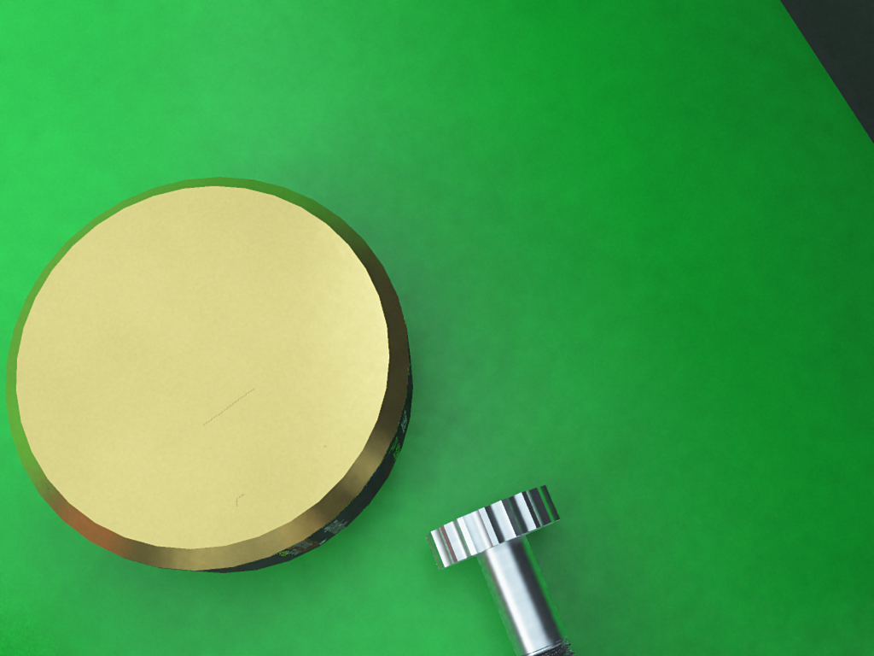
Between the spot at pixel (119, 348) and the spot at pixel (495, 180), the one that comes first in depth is the spot at pixel (119, 348).
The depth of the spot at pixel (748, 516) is 219 millimetres.
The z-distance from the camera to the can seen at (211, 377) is 192 millimetres.
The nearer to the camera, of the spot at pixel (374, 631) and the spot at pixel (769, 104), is the spot at pixel (374, 631).
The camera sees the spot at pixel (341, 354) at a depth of 193 millimetres.
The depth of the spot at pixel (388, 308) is 197 millimetres.
